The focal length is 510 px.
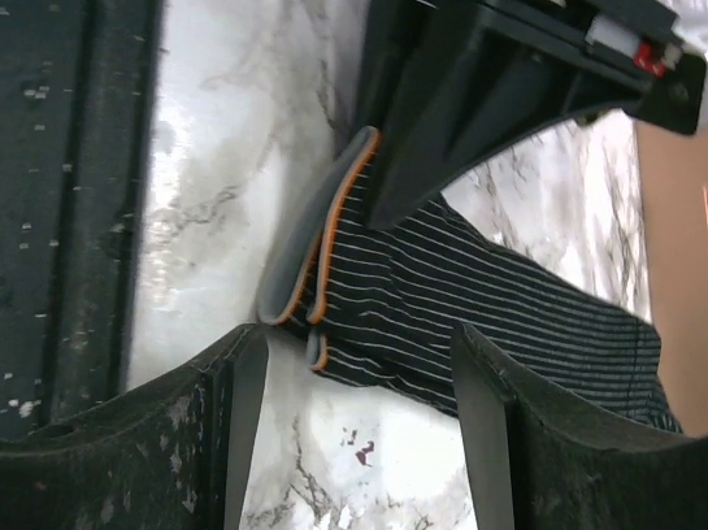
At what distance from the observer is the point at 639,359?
0.30 meters

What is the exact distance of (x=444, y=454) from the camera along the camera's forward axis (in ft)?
0.76

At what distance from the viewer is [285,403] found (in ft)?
0.63

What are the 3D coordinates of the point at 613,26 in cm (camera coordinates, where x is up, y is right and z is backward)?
(8.0, 8.7, -16.6)

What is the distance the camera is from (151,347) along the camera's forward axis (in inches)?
6.71

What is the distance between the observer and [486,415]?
97mm

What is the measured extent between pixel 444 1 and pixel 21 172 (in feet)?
0.46

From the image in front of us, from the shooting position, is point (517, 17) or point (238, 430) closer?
point (238, 430)

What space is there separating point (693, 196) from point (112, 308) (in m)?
0.35

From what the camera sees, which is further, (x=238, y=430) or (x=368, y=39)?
(x=368, y=39)

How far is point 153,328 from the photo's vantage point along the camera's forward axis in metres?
0.17

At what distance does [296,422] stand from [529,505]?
0.14 m

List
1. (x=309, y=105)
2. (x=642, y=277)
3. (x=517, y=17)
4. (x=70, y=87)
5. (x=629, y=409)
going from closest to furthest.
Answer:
(x=517, y=17) → (x=70, y=87) → (x=309, y=105) → (x=629, y=409) → (x=642, y=277)

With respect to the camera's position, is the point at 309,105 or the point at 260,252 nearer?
the point at 260,252

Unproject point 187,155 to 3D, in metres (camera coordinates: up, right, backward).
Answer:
(0.039, -0.060, -0.186)

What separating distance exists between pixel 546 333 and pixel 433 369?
81 millimetres

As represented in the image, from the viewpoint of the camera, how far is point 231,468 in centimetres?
11.3

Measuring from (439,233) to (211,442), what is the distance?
15.3 centimetres

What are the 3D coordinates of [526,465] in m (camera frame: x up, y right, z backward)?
(-0.028, 0.024, -0.070)

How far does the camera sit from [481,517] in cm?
10.4

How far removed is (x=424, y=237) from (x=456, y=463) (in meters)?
0.11

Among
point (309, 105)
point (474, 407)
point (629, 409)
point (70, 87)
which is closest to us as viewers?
point (474, 407)

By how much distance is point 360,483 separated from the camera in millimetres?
206
